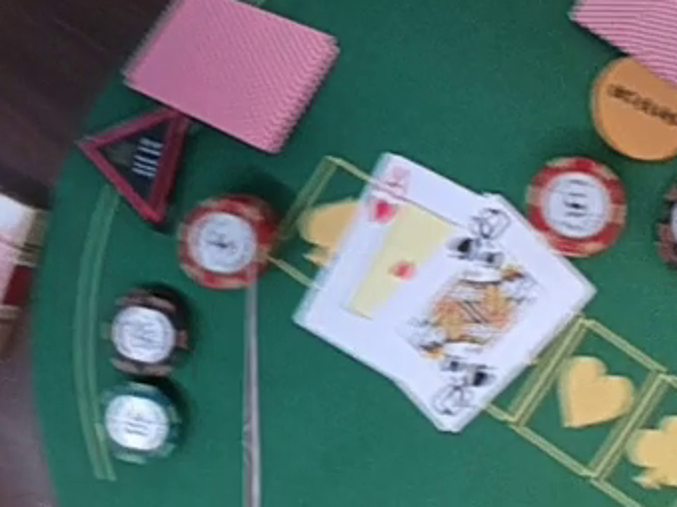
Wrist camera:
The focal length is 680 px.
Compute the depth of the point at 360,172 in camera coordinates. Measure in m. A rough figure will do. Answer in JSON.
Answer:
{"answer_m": 0.31}
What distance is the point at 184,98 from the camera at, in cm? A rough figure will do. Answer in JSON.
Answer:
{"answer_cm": 32}
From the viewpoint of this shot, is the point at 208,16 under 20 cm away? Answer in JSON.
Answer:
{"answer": false}
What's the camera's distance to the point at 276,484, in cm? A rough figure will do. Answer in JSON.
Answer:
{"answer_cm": 30}
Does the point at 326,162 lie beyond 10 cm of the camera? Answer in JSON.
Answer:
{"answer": true}
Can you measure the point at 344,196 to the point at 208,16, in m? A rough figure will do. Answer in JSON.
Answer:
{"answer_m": 0.12}
